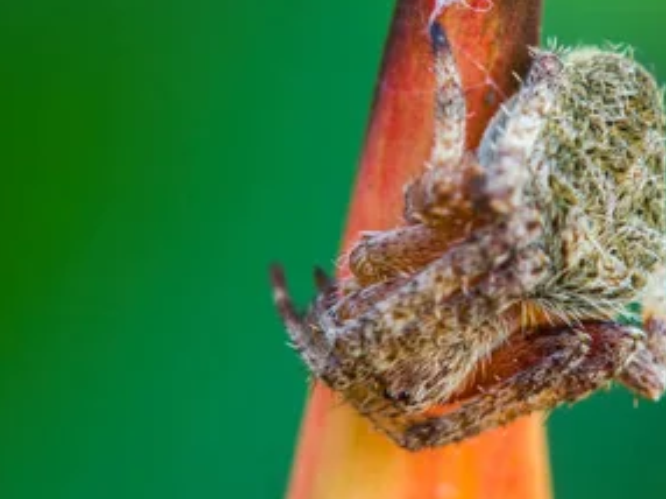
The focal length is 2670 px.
The distance from the camera to the spider located at 511,262 comes out to 6.6cm.
The straight-line distance between the spider located at 511,262 and the spot at 611,176 is 0.4cm.
The spot at 632,141 has a depth from the camera of 7.0cm.
The real-world distance between the spot at 480,322 and the spot at 632,141 is approximately 0.7cm.
The distance from the camera to the spot at 483,290 is 6.5cm.
The estimated depth of the spot at 480,322 from the camera is 6.5cm.
The estimated depth of the spot at 611,176 from the camera is 6.9cm.
